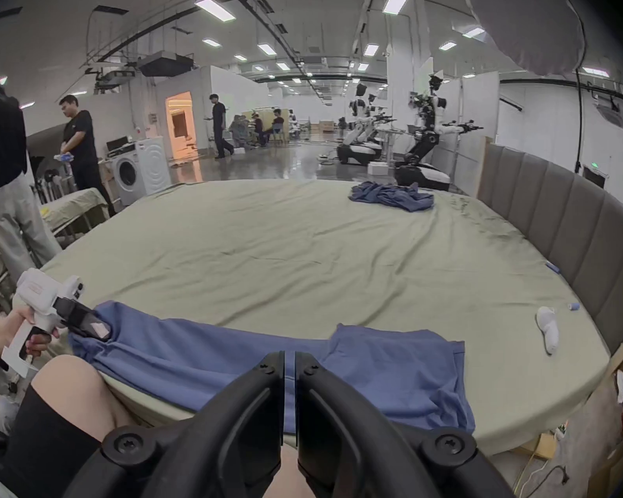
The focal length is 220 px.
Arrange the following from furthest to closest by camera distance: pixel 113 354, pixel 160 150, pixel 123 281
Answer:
pixel 160 150 > pixel 123 281 > pixel 113 354

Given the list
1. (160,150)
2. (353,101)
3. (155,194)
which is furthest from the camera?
(353,101)

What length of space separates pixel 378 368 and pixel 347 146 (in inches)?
167.76

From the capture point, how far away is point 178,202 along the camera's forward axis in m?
0.901

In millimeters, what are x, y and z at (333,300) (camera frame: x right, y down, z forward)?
(40, 93, 394)

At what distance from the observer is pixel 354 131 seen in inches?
149.90

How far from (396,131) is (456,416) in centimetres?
418.0

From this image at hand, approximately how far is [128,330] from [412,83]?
6870 millimetres

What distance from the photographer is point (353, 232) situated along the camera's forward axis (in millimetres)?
632

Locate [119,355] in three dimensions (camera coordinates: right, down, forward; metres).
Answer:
(-0.309, 0.170, 0.241)

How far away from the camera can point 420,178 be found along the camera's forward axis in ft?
7.722

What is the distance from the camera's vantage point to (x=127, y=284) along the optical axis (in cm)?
40.1

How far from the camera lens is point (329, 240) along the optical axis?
1.930 ft

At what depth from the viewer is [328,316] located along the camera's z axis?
0.362 metres

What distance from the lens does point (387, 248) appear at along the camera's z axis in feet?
1.838

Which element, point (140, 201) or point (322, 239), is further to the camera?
point (140, 201)

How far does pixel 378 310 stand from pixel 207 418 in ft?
1.182

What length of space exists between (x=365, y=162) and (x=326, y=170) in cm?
84.2

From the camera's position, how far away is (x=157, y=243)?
0.566 m

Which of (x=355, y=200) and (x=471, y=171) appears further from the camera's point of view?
(x=471, y=171)

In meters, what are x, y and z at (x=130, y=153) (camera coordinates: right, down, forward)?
(-2.200, -1.249, 1.992)

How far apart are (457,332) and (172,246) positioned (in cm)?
70.9

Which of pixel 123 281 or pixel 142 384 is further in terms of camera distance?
pixel 123 281
